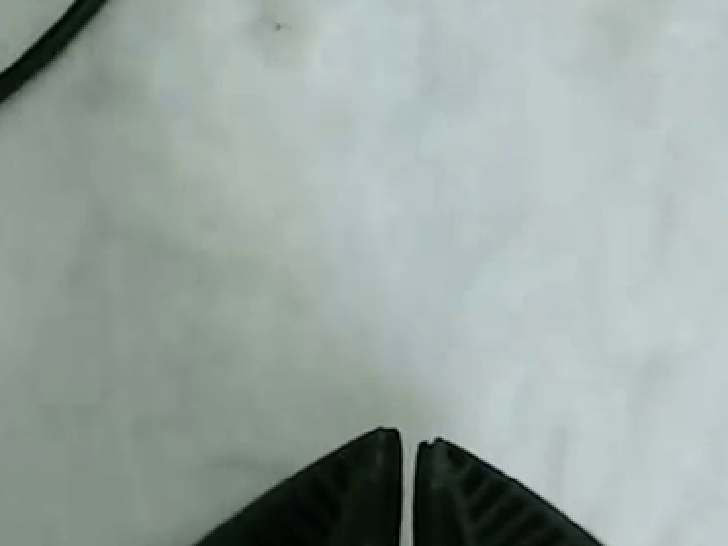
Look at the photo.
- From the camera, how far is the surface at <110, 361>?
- 5.6 inches.
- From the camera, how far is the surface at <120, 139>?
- 5.8 inches.
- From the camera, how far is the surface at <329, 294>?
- 5.5 inches.
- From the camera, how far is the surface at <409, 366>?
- 5.4 inches.
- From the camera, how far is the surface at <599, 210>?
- 5.4 inches.
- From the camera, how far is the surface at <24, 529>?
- 5.5 inches.
